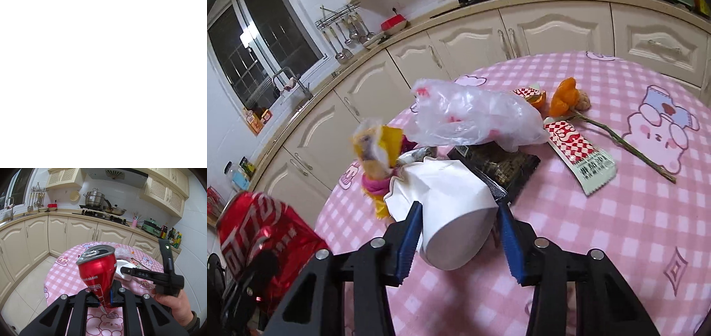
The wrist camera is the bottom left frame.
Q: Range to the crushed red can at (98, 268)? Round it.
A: 7 cm
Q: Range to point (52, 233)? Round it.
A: 100 cm
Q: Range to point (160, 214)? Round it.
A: 105 cm
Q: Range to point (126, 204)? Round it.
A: 112 cm
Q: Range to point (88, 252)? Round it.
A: 8 cm
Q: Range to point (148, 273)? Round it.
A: 14 cm
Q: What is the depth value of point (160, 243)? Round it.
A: 15 cm
